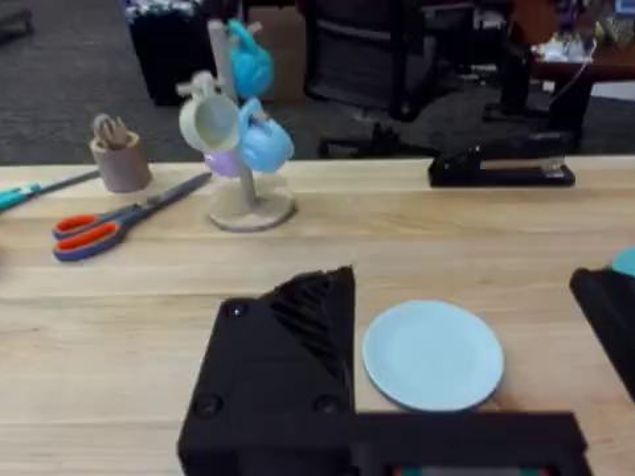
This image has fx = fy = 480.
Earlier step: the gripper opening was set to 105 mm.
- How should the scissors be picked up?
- Grip them by the handles with the blades kept closed.
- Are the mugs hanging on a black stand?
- No, the stand is light-coloured
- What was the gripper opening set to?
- It was set to 105 mm.
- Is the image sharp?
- No, slightly blurry
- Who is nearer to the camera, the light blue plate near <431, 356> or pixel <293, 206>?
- the light blue plate near <431, 356>
